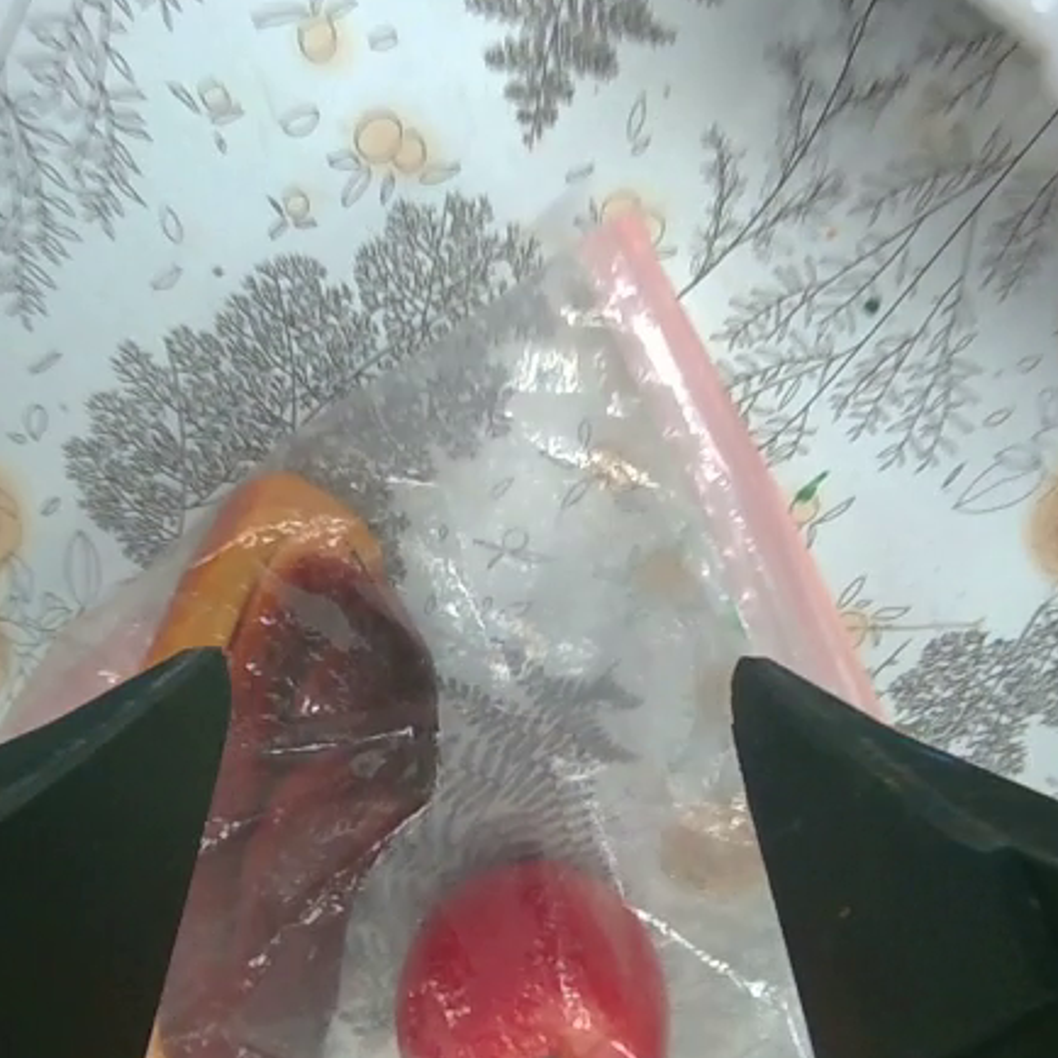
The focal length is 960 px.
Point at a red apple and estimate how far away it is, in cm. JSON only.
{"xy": [535, 993], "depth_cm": 23.9}
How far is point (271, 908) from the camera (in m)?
0.267
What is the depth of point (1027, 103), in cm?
22.9
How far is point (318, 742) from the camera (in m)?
0.243
